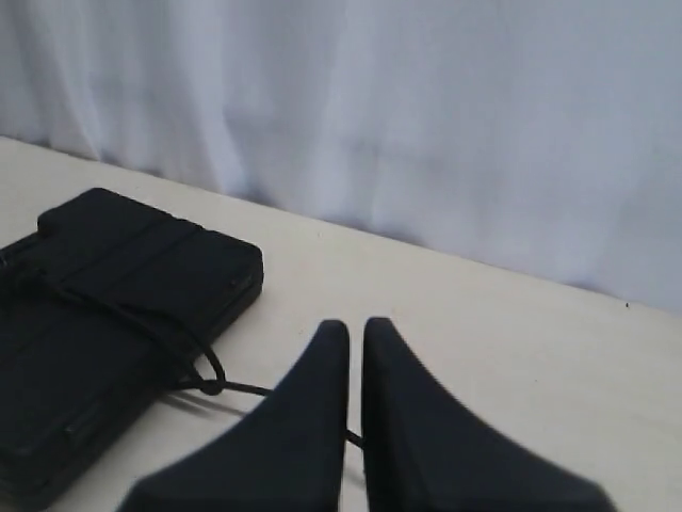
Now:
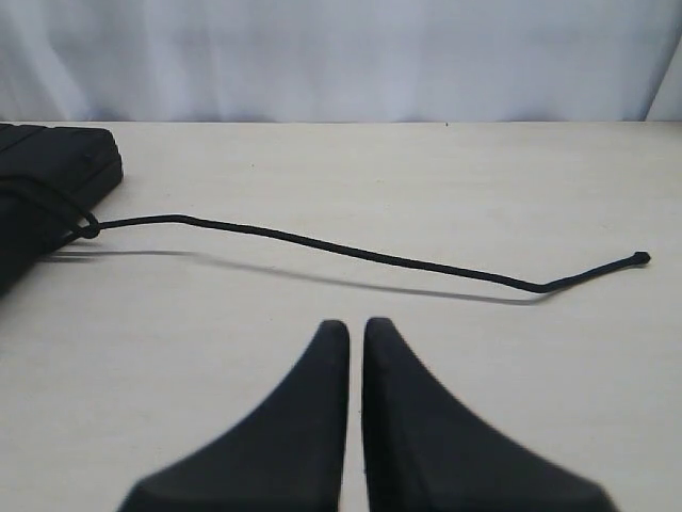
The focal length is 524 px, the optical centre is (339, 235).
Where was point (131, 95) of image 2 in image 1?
[288, 185]
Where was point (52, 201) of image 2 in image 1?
[187, 343]
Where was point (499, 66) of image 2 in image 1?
out of view
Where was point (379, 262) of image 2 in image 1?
out of view
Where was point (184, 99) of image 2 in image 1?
[339, 201]
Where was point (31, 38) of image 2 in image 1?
[208, 113]
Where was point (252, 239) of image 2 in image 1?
hidden
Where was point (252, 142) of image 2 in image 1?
[397, 270]
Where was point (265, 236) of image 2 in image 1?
hidden
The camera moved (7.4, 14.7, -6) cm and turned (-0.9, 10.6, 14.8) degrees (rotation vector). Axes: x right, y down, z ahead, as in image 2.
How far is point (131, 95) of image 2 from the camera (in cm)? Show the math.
Match in image 1: (288, 185)
Lens distortion: small
Without the rotation = (288, 185) rotated by (0.9, -10.6, -14.8) degrees = (175, 203)
Shift in y = 203 − 95 = 108 px
Pixels from centre = 203 − 235 = -32 px
Depth = (focal length × move down − pixels from centre × move ahead) / shift = (524 × 14.7 − (-32) × (-6)) / 108 = (7702.8 − 192) / 108 = 7510.8 / 108 = 69.5 cm
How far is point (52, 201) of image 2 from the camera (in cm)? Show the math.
Match in image 1: (187, 343)
Lens distortion: small
Without the rotation = (187, 343) rotated by (0.9, -10.6, -14.8) degrees = (112, 392)
Shift in y = 392 − 201 = 191 px
Pixels from centre = 392 − 235 = 157 px
Depth = (focal length × move down − pixels from centre × move ahead) / shift = (524 × 14.7 − 157 × (-6)) / 191 = (7702.8 − (-942)) / 191 = 8644.8 / 191 = 45.3 cm
